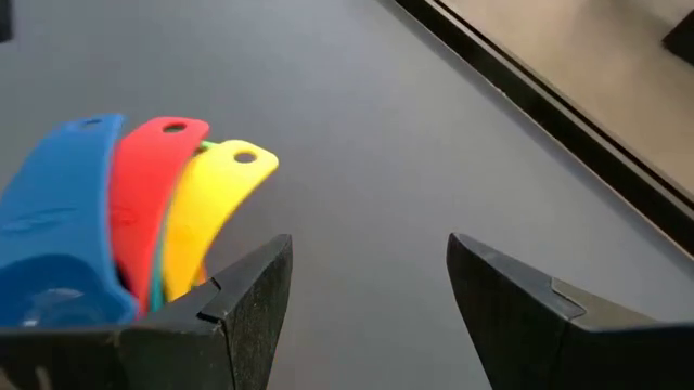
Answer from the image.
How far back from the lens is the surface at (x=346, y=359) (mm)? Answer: about 161 millimetres
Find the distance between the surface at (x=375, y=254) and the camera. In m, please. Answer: about 0.189 metres
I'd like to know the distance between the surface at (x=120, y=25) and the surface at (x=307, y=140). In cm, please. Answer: about 16.9 centimetres
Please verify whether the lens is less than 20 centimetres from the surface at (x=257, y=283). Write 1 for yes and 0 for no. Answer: 1
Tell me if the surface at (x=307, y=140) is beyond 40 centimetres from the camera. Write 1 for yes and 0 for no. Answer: 0
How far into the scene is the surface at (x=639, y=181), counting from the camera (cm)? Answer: about 22.0 centimetres
